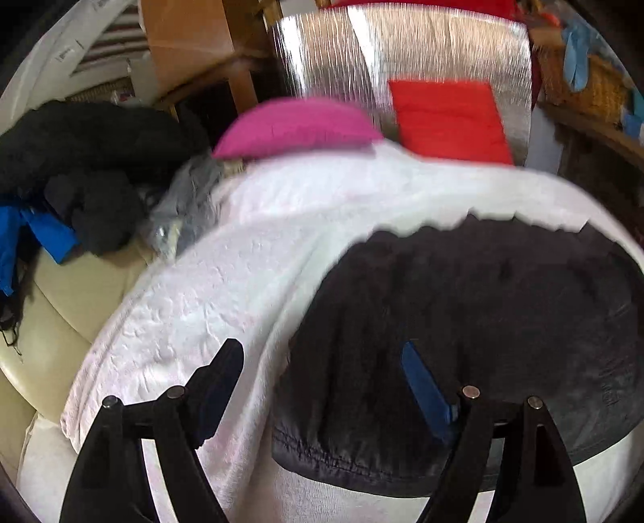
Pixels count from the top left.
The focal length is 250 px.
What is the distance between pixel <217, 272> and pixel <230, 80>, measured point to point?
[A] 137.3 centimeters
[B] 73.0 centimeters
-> B
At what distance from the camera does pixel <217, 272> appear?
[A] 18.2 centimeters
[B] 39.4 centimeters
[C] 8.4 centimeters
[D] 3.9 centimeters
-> B
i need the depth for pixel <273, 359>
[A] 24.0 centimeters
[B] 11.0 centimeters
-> A
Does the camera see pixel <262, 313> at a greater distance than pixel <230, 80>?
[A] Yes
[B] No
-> B
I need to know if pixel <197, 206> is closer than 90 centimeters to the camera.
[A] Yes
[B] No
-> A
